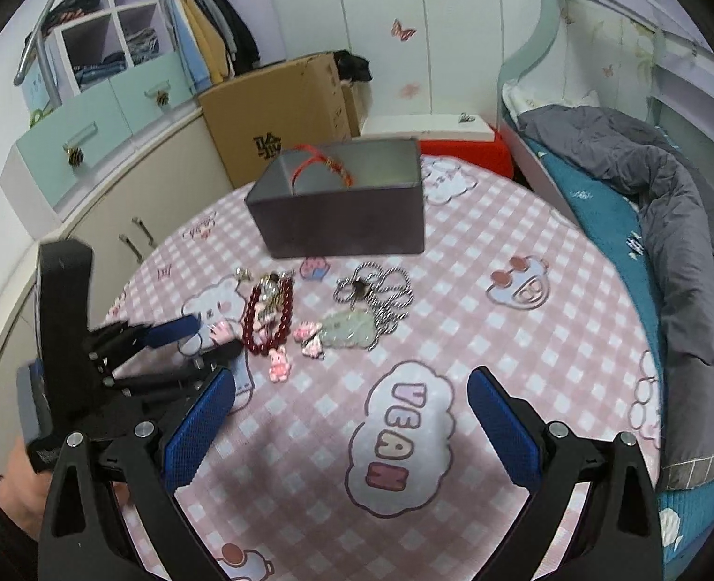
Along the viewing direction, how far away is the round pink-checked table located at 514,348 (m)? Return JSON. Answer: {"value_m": 0.172}
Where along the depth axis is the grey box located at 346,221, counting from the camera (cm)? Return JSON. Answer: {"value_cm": 22.1}
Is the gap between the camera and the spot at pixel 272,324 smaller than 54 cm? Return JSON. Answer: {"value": true}
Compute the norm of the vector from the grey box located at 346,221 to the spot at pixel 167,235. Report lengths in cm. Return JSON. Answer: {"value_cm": 78.8}
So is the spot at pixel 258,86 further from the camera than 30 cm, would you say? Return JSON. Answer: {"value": true}
